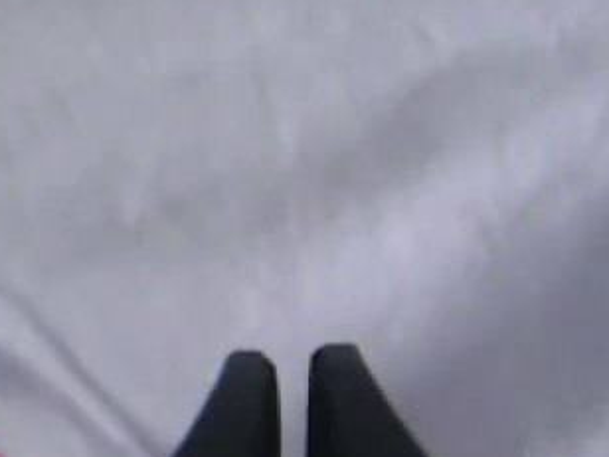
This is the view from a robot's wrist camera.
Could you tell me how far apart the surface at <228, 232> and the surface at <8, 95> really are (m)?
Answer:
0.048 meters
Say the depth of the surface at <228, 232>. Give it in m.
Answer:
0.173 meters
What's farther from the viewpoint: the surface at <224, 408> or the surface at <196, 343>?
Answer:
the surface at <196, 343>
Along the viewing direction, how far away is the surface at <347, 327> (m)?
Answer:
0.171 meters
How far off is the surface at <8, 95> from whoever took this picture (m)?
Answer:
0.177 meters
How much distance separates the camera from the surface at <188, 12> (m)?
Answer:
0.173 meters
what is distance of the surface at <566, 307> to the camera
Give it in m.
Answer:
0.167 meters
